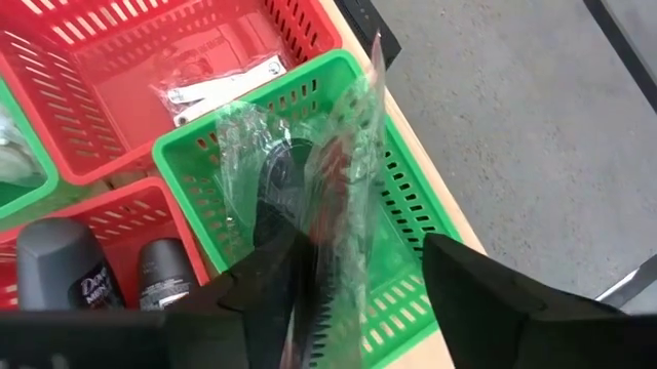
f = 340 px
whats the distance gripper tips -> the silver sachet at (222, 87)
0.154 meters
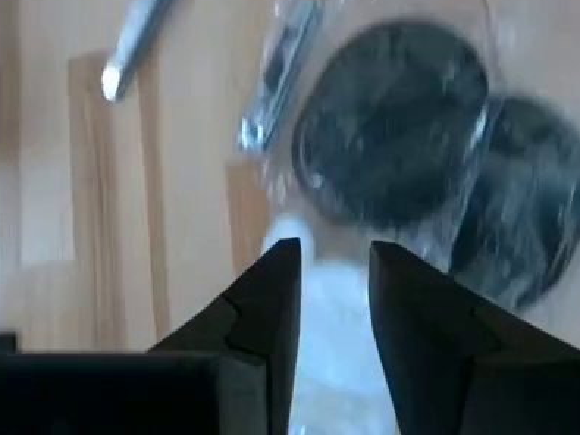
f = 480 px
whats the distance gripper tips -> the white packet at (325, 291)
0.084 meters
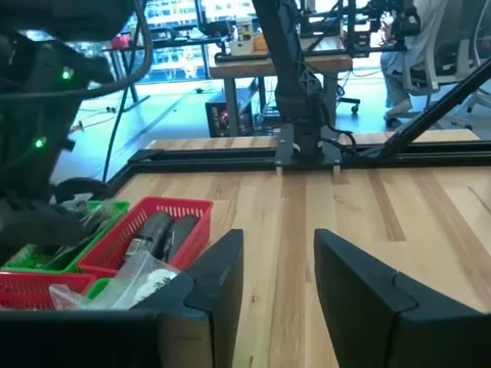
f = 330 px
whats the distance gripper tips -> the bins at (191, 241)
0.308 meters
